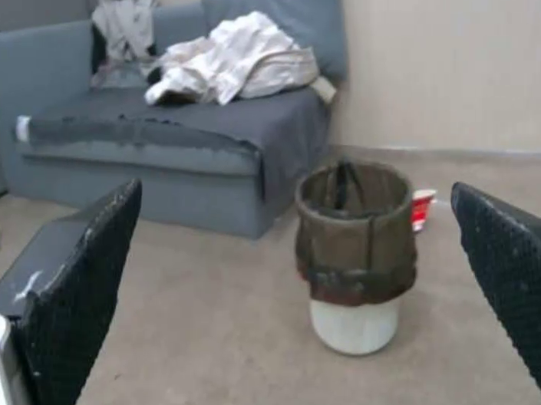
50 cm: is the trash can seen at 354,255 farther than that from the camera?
Yep.

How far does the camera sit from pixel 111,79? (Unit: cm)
Approx. 189.0 cm.

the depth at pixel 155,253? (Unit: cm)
Approx. 119.9 cm.

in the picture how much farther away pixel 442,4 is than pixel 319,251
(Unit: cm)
Approx. 74.2 cm.

